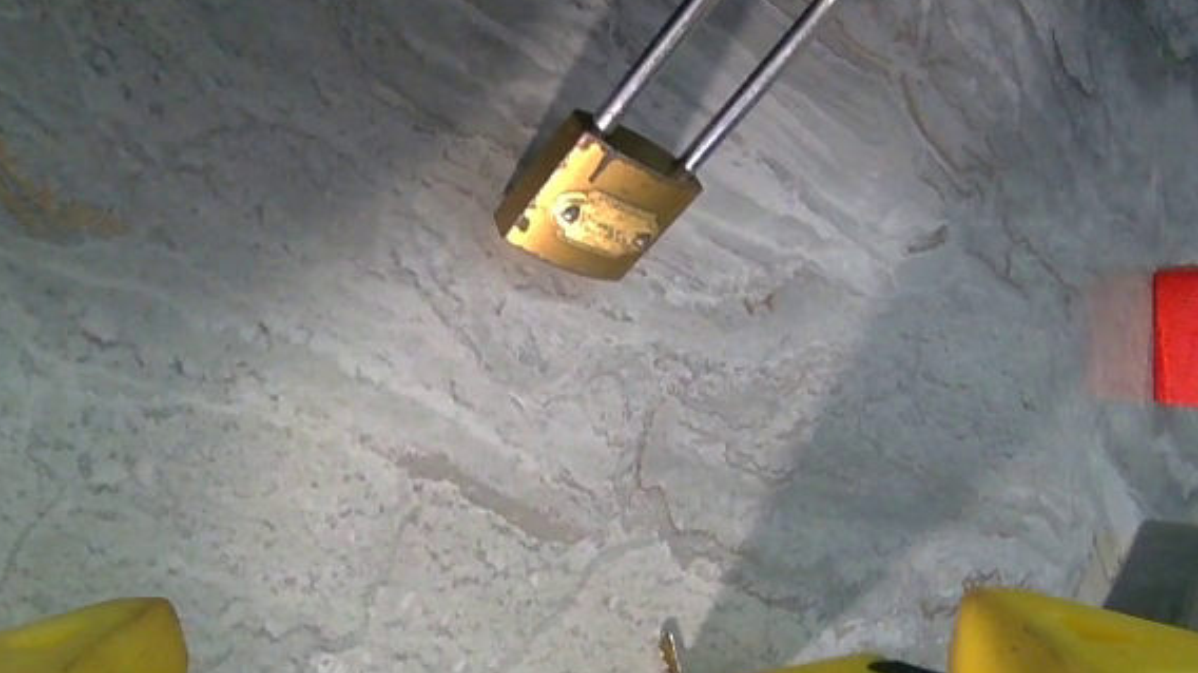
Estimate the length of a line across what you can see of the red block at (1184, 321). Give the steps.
True size ≈ 6.0 cm
Endpoints: (1184, 268), (1184, 404)
Size in the image = 404 − 268 = 136 px
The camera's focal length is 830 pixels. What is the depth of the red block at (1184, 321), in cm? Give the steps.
Distance = focal length × true size / size in the image = 830 × 6.0 / 136 = 36.6 cm
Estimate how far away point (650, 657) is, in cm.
18.5
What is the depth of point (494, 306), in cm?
15.6
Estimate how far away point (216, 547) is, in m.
0.127
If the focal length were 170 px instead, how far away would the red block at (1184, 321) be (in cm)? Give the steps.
Distance = focal length × true size / size in the image = 170 × 6.0 / 136 = 7.5 cm
